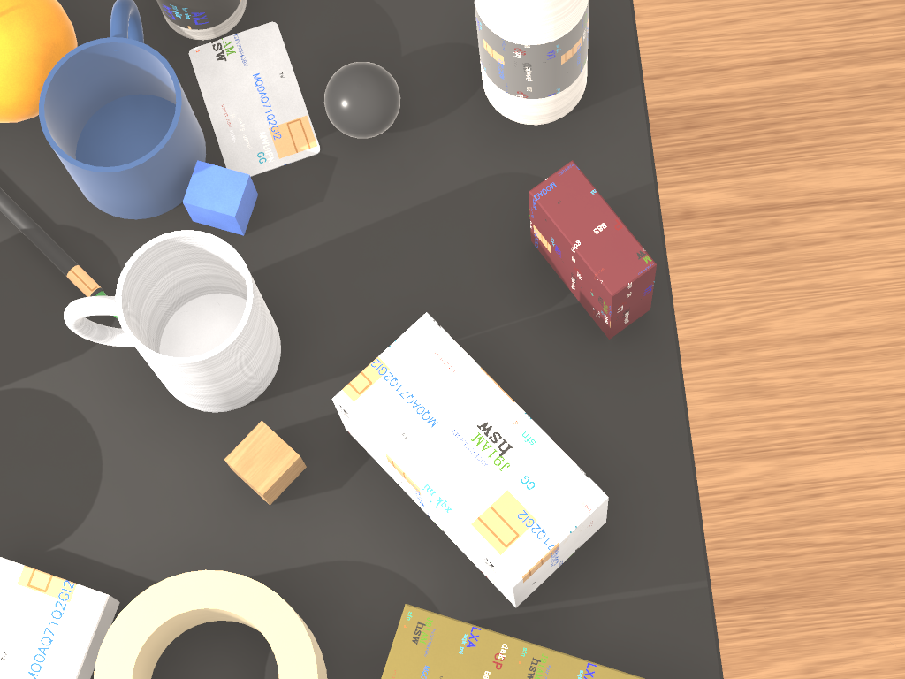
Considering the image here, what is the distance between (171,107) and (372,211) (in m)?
0.13

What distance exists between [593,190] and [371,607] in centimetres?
25.2

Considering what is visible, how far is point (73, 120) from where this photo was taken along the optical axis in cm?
119.2

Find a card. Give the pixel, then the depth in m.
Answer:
[254,101], 1.212 m

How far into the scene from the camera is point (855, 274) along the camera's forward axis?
213.4 centimetres

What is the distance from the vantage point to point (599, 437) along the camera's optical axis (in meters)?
1.15

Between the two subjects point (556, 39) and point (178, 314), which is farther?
point (178, 314)

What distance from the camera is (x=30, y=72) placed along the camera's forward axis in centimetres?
115.8

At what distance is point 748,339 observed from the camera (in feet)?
6.96

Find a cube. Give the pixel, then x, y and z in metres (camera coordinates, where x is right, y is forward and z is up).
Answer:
(265, 462), at (-0.100, 1.128, -0.066)

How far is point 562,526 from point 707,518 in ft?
3.39

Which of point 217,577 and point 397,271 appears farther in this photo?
point 397,271

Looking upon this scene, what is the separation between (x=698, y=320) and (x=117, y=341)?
3.515ft

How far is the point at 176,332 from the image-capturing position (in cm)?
117.6

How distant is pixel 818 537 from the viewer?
2067mm

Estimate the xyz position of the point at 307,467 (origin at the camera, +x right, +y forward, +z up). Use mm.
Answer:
(-79, 1156, -70)

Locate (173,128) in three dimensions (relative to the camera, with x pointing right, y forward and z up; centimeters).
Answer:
(-14.8, 112.6, 11.2)

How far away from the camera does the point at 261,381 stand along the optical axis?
3.778ft
